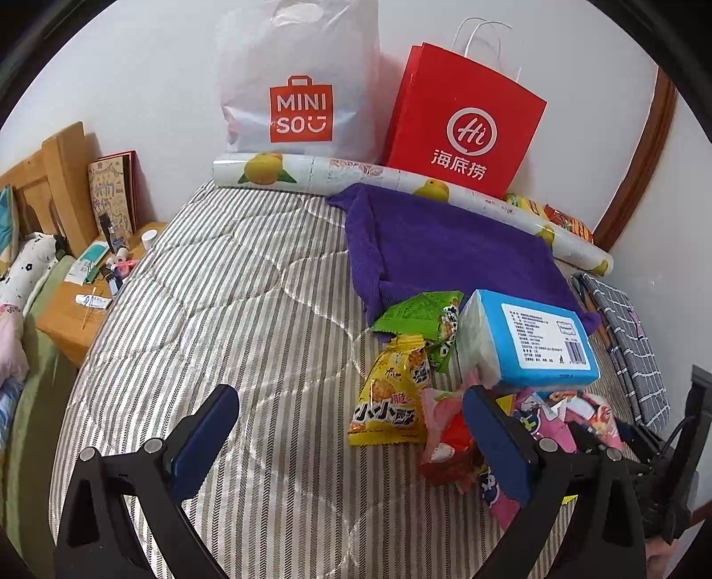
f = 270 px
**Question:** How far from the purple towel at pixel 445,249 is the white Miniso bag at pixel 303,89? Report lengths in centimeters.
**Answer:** 29.6 centimeters

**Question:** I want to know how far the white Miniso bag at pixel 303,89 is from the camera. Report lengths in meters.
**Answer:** 0.274 meters

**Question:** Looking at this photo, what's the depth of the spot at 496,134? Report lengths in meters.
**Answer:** 0.324 meters

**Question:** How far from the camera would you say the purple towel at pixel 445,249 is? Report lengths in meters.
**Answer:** 0.353 meters

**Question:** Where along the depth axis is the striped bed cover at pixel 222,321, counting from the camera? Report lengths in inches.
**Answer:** 8.7 inches

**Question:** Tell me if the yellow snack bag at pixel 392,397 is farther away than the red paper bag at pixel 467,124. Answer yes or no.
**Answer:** no

